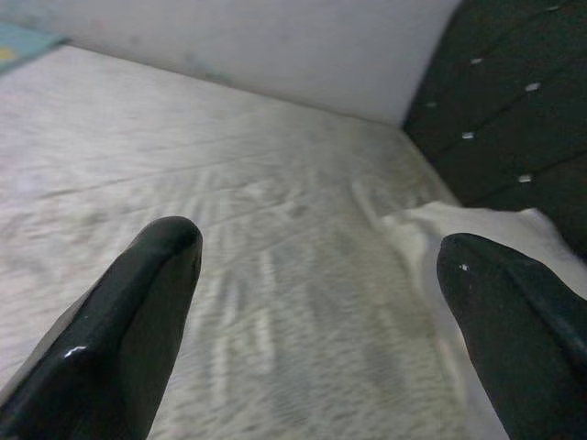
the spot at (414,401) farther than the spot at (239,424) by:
9 cm
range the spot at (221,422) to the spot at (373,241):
49 cm
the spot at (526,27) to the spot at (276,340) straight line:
98 cm
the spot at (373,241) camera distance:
80 cm
